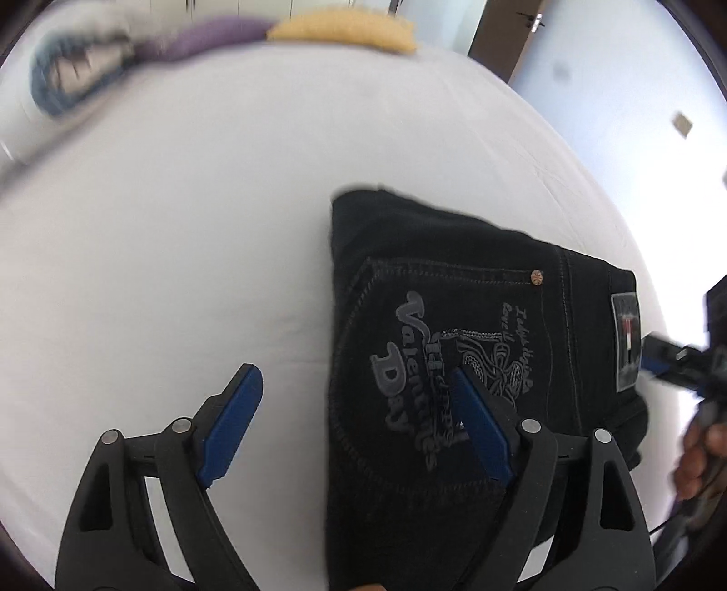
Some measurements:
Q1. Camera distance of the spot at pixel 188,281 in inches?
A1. about 6.4 in

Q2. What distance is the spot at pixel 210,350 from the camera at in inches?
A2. about 5.7 in

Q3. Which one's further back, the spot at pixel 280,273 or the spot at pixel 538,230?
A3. the spot at pixel 538,230

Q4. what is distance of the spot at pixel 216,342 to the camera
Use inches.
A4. about 5.8 in

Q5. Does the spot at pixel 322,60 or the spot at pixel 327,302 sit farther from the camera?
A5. the spot at pixel 322,60

